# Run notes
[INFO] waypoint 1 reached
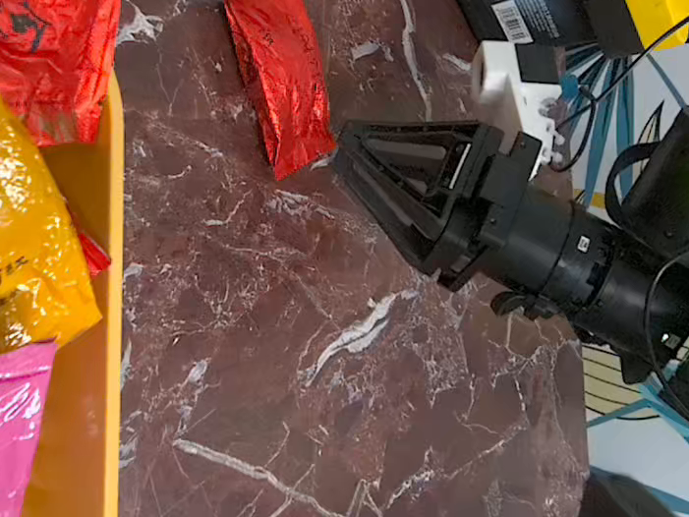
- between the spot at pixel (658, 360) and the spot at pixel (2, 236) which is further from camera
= spot at pixel (658, 360)
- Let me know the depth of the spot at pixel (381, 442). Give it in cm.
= 47.4
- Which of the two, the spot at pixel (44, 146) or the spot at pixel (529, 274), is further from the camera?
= spot at pixel (529, 274)
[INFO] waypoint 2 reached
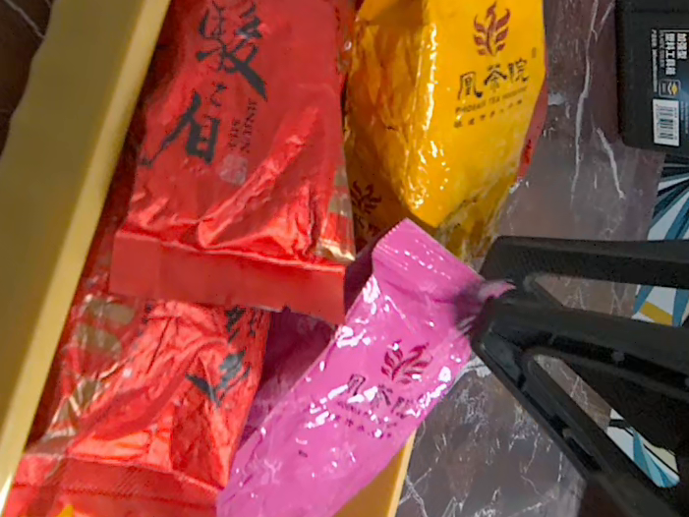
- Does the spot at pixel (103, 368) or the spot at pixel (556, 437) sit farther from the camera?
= spot at pixel (556, 437)
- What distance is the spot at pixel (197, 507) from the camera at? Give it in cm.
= 16.6
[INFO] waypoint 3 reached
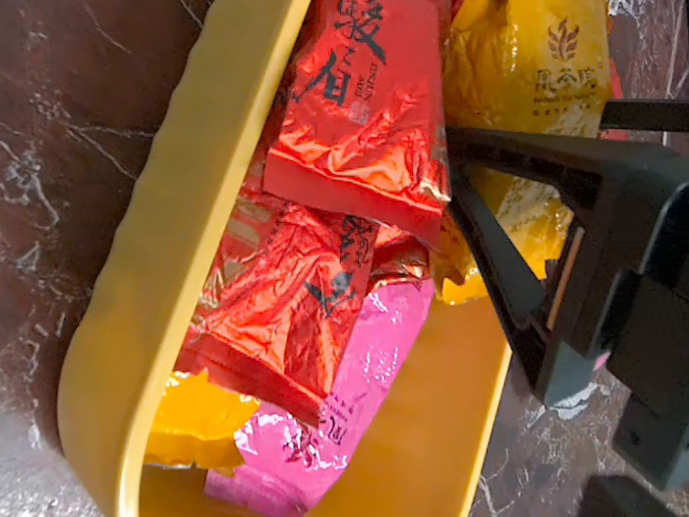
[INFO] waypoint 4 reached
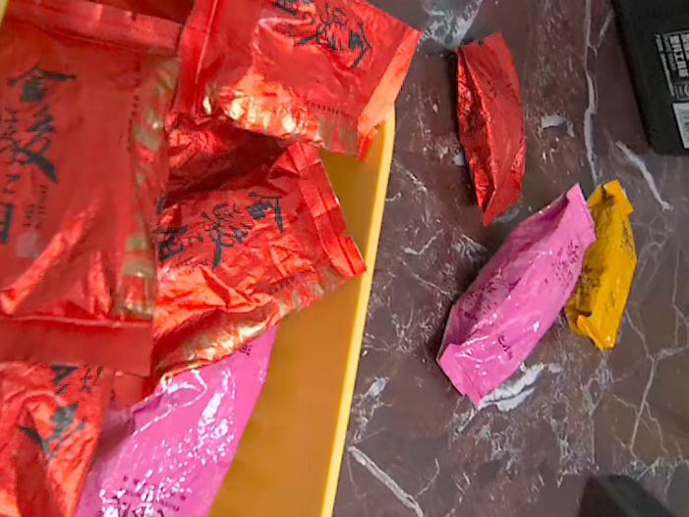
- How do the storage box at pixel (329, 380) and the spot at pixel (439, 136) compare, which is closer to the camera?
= storage box at pixel (329, 380)
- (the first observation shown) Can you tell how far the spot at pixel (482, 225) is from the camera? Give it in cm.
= 35.5
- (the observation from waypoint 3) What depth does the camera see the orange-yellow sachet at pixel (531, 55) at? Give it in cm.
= 20.3
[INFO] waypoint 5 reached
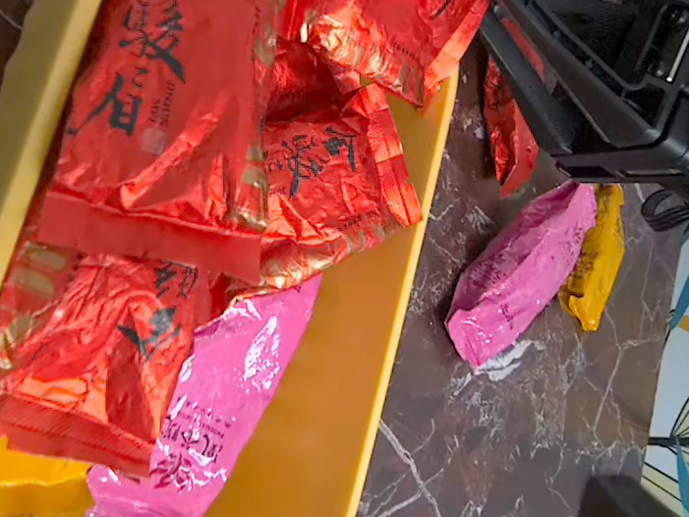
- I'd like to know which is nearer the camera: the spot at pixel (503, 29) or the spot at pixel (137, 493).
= spot at pixel (137, 493)
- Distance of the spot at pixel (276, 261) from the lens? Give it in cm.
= 22.2
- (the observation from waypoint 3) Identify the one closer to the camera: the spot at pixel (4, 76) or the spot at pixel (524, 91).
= spot at pixel (4, 76)
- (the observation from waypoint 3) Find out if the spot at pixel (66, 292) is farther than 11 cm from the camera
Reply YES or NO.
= YES
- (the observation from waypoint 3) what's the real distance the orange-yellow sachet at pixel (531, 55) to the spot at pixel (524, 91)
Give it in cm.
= 1.1
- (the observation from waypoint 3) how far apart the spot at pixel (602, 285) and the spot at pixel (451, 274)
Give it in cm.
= 7.2
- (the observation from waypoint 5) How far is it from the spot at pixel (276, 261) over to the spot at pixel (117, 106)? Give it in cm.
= 8.8
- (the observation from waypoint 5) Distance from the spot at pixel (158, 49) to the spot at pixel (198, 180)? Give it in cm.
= 3.1
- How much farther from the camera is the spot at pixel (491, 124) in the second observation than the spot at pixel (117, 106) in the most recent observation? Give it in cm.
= 3.3
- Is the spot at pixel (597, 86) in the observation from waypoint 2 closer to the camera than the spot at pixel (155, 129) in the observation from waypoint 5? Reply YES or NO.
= NO
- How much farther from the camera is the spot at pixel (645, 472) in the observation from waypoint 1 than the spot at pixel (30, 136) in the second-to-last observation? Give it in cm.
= 62.2
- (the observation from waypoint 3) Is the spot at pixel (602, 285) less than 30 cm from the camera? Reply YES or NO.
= YES
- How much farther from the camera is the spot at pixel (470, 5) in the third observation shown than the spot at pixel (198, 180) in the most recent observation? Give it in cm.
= 4.6
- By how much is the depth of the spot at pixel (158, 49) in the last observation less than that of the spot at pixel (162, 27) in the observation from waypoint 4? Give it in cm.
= 3.9
